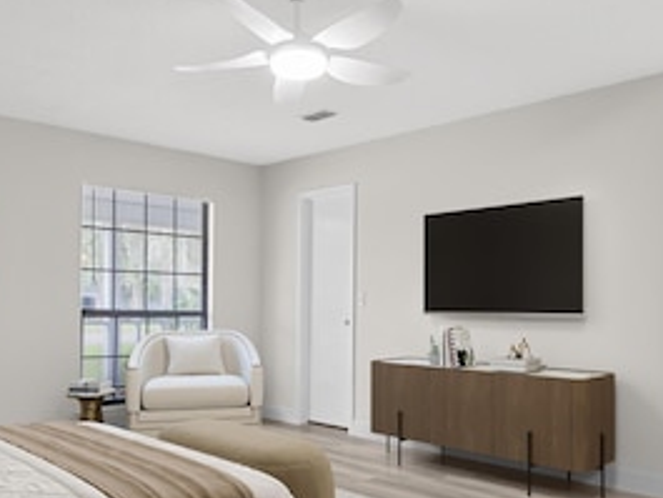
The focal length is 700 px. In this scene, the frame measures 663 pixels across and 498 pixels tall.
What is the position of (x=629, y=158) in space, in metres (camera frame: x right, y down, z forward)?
(1.81, -0.53, 4.22)

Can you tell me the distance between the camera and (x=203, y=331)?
240 inches

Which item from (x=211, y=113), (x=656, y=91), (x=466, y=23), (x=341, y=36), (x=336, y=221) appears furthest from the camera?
(x=336, y=221)

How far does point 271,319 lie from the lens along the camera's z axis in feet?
22.3

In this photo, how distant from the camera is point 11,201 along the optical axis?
5.35m

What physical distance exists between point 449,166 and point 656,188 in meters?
1.62

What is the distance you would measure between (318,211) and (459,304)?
1.98 metres

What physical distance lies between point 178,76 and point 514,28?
1.98 meters

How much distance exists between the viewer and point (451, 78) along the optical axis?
432 centimetres

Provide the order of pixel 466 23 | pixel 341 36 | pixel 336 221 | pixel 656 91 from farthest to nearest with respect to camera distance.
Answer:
pixel 336 221 → pixel 656 91 → pixel 466 23 → pixel 341 36

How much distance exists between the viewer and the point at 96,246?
615 cm

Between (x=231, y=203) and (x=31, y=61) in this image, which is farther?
(x=231, y=203)

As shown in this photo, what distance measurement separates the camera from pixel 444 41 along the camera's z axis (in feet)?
12.2

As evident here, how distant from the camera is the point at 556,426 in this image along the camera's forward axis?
3.94 metres

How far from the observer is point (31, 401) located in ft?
17.6

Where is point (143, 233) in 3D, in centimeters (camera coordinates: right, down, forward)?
(-166, -11, 643)

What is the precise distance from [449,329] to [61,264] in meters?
3.03

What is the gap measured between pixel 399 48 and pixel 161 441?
2.35m

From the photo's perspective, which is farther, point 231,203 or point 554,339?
point 231,203

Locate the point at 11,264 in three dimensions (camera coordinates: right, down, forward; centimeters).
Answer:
(-235, 14, 533)

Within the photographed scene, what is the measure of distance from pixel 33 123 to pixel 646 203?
4366 millimetres

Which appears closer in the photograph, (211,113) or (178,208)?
(211,113)

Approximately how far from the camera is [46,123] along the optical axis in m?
5.55
